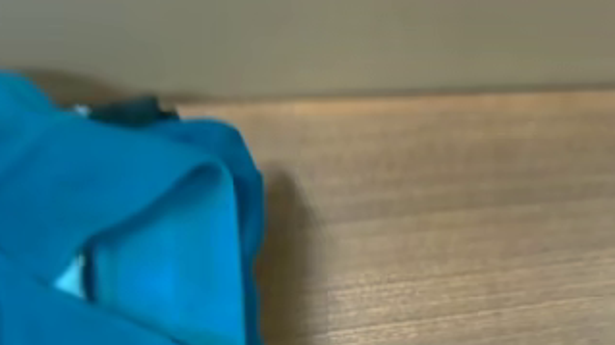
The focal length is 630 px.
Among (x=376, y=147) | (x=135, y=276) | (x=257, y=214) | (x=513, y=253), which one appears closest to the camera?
(x=135, y=276)

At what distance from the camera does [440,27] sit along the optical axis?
406 mm

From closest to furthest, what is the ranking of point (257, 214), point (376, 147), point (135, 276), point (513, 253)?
point (135, 276) → point (257, 214) → point (513, 253) → point (376, 147)

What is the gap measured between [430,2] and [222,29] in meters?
0.13

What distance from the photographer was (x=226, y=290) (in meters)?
0.32

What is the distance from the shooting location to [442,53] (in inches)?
16.91

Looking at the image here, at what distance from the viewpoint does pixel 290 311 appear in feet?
1.29

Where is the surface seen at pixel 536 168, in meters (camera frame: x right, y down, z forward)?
(0.163, -0.003, 0.429)

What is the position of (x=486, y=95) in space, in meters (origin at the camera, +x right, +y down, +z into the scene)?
(0.136, -0.059, 0.465)

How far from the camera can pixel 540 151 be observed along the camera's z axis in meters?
0.44

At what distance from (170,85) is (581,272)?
12.14 inches

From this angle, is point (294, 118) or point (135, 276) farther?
point (294, 118)

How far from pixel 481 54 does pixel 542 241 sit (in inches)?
5.38

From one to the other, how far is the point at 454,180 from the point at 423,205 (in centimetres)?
3.0

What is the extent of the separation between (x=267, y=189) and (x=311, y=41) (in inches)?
4.07

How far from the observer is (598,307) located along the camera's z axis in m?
0.37

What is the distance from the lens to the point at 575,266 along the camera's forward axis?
389mm

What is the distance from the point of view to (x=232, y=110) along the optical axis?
47.6 cm

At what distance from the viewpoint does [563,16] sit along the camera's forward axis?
15.53 inches

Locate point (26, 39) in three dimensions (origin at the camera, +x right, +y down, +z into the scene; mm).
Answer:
(-168, -80, 421)

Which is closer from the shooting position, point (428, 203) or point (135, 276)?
point (135, 276)

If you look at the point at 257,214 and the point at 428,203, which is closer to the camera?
the point at 257,214

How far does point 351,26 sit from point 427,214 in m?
0.13
